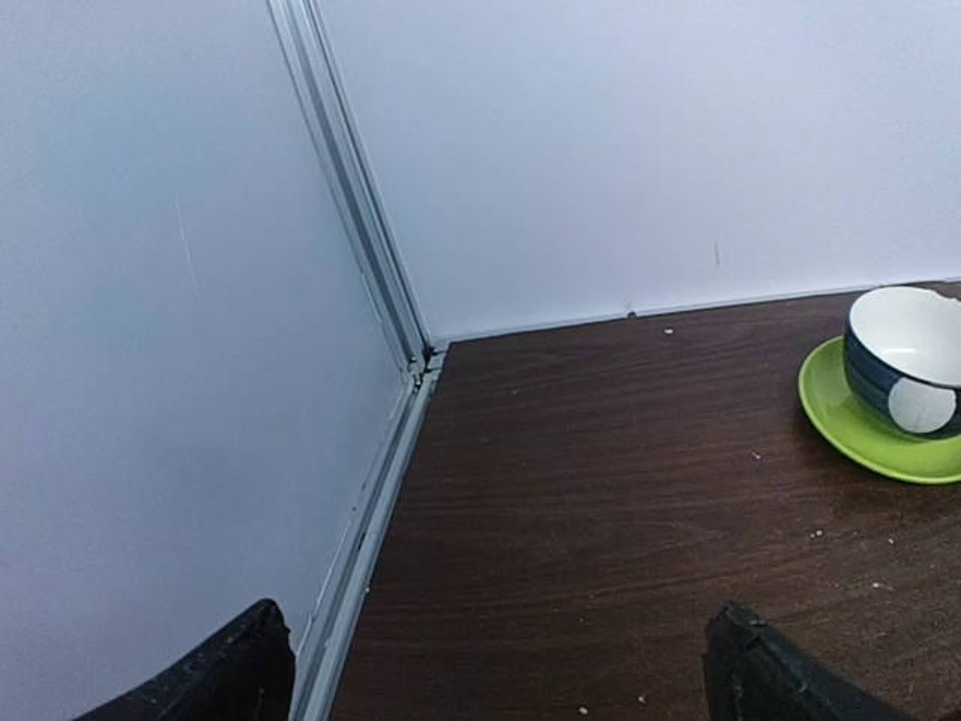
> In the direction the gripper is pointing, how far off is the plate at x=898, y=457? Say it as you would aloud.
One hundred twenty-nine millimetres.
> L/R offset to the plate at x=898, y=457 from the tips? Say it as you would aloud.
Two hundred thirty-six millimetres right.
